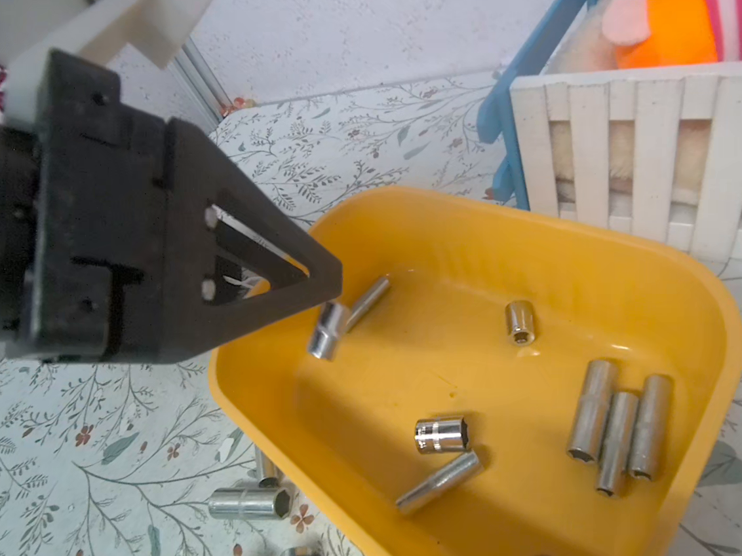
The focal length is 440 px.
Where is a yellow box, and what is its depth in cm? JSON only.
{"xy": [628, 301], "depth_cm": 21.8}
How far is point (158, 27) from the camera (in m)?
0.159
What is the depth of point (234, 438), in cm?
30.7
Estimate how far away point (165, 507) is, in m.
0.293
